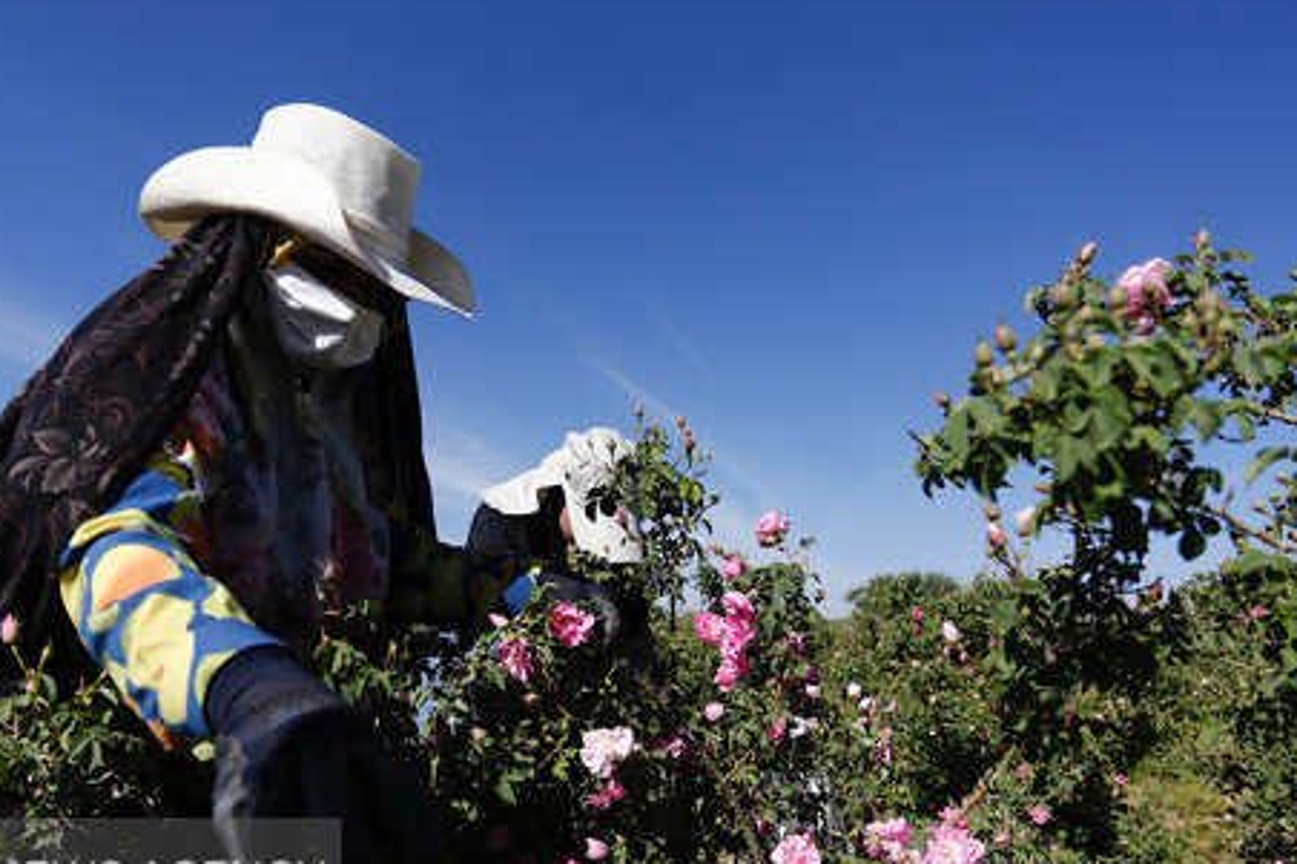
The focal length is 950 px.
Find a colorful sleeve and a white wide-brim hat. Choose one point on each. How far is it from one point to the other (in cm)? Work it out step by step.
Colorful sleeve: at (153, 601), depth ≈ 75.8 cm
White wide-brim hat: at (317, 199), depth ≈ 105.3 cm
Gap in the image plane ≈ 43.2 cm
Depth gap = 105.3 − 75.8 = 29.5 cm
Total distance = √(gap in the image plane² + depth gap²) = √(43.2² + 29.5²) = 52.3 cm
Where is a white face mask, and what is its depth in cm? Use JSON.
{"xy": [319, 322], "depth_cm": 110.0}
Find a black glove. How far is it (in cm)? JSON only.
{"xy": [311, 764], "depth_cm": 63.6}
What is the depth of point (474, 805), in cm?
111.7
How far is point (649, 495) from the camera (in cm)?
127.3
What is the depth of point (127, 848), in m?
0.93
